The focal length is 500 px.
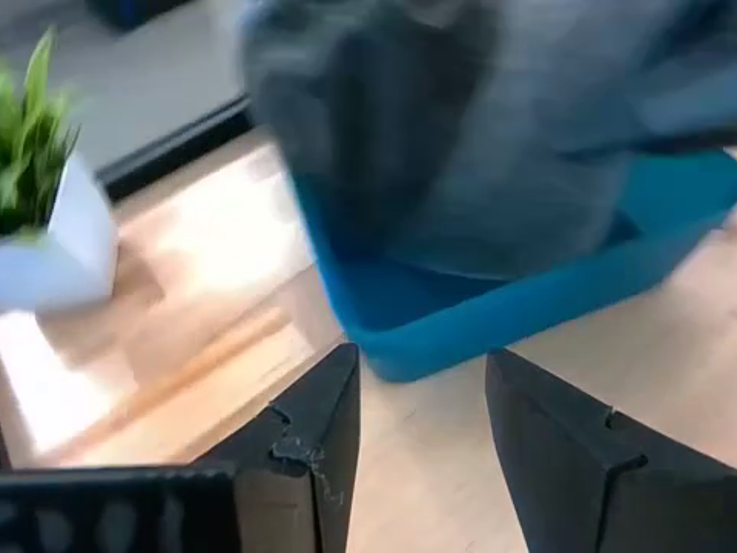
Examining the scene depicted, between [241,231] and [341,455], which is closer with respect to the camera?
[341,455]

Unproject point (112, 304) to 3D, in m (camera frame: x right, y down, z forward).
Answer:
(-0.151, 0.017, 0.297)

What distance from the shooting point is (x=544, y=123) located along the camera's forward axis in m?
0.171

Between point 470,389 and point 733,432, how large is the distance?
0.115 m

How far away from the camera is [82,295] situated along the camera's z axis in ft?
0.955

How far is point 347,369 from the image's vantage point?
0.298 ft

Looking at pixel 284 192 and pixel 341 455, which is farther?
pixel 284 192

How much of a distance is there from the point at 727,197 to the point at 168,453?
0.928ft

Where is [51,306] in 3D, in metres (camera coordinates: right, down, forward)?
(-0.185, 0.018, 0.294)

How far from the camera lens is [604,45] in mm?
146

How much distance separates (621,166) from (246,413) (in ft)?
0.658

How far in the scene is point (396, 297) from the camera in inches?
10.71

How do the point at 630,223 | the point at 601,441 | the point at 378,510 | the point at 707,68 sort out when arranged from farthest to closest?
the point at 630,223, the point at 378,510, the point at 707,68, the point at 601,441

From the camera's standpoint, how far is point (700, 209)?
22.7 centimetres

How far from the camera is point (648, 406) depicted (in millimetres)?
221

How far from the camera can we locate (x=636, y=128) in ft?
0.490

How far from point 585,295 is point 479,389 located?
0.066 m

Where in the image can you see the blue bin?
(533, 284)
